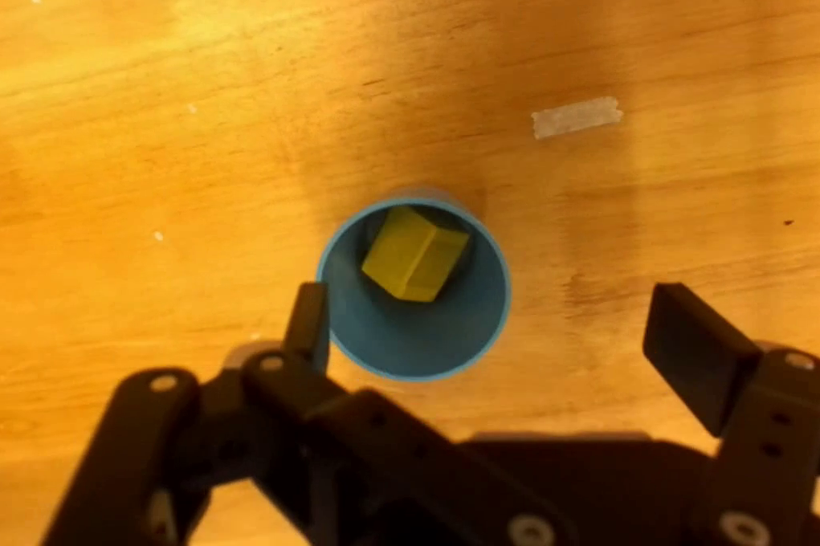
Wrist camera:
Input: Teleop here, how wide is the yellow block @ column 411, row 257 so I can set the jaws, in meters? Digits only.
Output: 0.041
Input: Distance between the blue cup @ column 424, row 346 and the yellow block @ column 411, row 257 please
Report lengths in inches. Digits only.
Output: 1.7
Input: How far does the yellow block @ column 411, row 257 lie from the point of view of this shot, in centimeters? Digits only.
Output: 28.5
